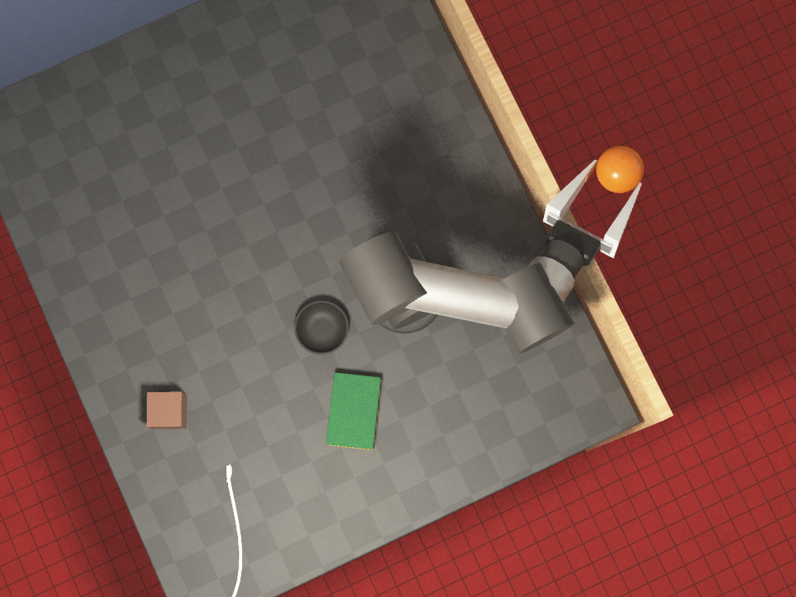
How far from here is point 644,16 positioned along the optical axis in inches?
120.65

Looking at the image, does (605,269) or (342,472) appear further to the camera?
(605,269)

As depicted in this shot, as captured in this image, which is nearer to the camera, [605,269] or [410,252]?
[410,252]

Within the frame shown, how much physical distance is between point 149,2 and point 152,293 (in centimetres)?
46.4

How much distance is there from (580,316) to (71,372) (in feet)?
2.646

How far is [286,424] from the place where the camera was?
2155mm

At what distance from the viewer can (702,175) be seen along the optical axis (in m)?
3.005

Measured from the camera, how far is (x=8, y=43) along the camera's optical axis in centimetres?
210.7

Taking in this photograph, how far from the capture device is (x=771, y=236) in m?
2.981

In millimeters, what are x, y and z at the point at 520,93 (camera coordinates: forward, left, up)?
(3038, -270, 452)

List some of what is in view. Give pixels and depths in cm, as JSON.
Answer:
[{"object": "cube", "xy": [166, 410], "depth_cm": 210.7}]

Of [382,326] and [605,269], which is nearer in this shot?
[382,326]

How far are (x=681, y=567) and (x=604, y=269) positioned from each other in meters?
0.648

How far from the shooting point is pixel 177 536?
212.8 cm

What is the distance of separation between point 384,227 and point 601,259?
0.900 meters

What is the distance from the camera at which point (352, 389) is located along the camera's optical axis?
2.135 m

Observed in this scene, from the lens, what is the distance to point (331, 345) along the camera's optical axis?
216.7 cm

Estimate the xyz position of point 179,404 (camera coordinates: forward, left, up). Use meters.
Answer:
(2.108, 0.334, -0.162)
